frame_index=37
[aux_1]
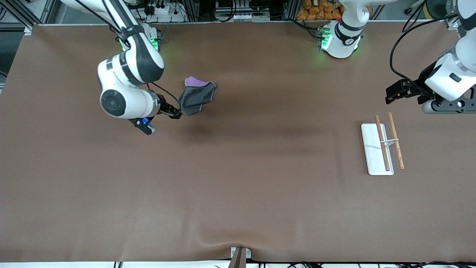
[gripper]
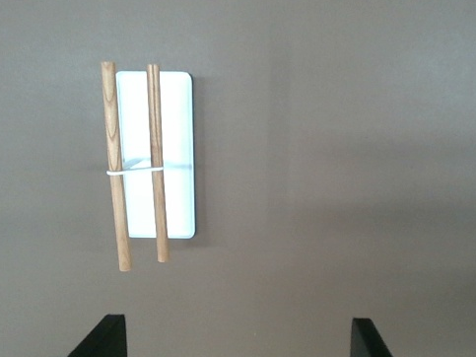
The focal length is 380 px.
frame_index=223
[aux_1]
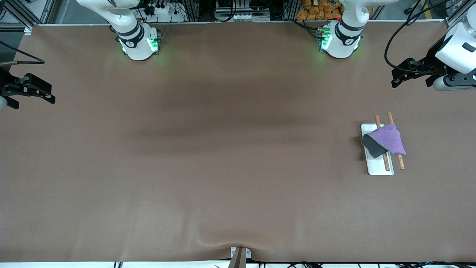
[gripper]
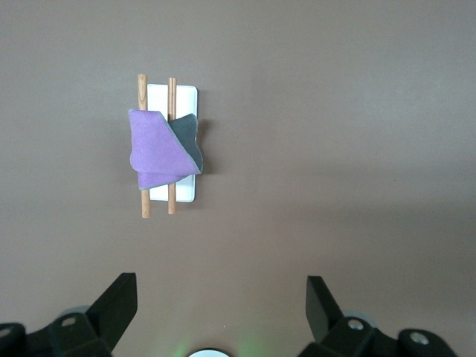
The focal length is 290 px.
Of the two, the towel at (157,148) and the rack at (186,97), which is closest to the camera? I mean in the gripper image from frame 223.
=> the towel
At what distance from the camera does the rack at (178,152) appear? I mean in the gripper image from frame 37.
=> ~0.559 m
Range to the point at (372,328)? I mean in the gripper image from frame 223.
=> ~0.102 m
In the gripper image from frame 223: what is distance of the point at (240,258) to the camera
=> ~0.649 m
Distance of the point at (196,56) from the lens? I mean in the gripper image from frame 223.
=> ~0.573 m
